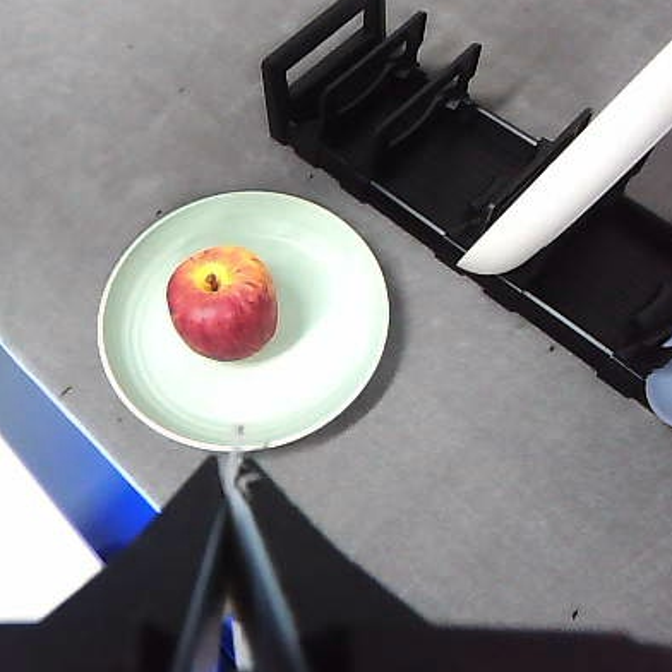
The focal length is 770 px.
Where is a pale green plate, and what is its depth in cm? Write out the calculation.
Pixel: (261, 402)
Edge pixels: (100, 321), (388, 321)
Size in pixels = 388 - 100 = 288 px
True size ≈ 19.7 cm
Distance from the camera = focal length × true size / size in pixels = 770 × 19.7 / 288 = 52.7 cm
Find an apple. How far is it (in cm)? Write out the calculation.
Pixel: (223, 304)
Edge pixels: (209, 249), (237, 359)
Size in pixels = √((237 - 209)² + (359 - 249)²) = 114 px
True size ≈ 7.3 cm
Distance from the camera = focal length × true size / size in pixels = 770 × 7.3 / 114 = 49.3 cm
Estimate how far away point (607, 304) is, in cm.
51.3
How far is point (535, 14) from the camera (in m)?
0.640
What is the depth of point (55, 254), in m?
0.594
